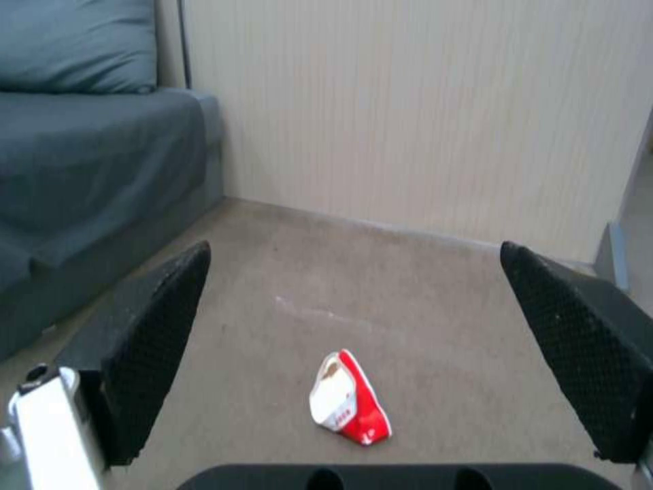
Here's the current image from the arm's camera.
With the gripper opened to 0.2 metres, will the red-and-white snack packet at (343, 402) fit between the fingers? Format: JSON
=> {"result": true}
